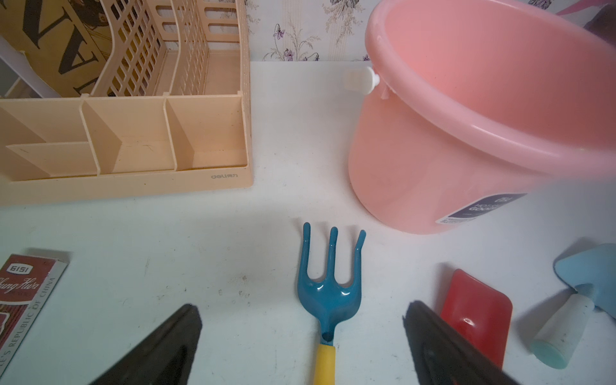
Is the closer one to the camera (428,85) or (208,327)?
(428,85)

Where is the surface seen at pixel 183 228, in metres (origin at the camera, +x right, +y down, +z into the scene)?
(-0.147, 0.044, 0.263)

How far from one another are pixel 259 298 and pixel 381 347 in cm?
13.5

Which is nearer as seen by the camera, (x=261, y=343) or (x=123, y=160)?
(x=261, y=343)

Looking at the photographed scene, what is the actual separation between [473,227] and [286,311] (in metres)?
0.271

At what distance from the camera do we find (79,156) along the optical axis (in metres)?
0.244

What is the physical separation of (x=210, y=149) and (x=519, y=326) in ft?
1.412

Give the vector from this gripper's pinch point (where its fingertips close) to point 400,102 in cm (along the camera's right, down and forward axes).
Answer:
(7.0, -11.0, 6.1)

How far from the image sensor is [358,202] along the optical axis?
11.85 inches

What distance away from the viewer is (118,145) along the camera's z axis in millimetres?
271

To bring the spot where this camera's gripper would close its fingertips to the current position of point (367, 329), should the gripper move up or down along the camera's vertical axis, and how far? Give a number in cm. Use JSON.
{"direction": "down", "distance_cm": 8.8}

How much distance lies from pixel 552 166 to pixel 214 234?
29.1 centimetres

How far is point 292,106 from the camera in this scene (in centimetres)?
38.6

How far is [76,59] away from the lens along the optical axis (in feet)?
0.815

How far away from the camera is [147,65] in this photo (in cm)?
35.2

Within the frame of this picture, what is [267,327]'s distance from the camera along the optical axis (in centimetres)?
22.2

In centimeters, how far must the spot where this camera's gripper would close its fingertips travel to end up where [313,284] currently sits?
15.1

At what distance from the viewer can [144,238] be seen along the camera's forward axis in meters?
0.254

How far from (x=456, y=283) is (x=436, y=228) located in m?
0.062

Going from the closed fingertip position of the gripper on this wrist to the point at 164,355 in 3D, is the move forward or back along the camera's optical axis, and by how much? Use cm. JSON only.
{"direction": "back", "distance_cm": 2.3}

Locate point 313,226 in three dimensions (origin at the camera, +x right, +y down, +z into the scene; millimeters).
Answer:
(12, 44, 279)

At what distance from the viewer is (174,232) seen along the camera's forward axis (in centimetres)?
26.1

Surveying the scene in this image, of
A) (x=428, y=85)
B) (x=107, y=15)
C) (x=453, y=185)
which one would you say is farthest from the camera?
(x=107, y=15)

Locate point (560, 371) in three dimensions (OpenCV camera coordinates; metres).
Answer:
(0.266, 0.176, 0.224)

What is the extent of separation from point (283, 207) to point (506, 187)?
8.69 inches

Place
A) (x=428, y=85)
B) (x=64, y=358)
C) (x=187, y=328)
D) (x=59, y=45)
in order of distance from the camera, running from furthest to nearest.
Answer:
1. (x=59, y=45)
2. (x=64, y=358)
3. (x=428, y=85)
4. (x=187, y=328)
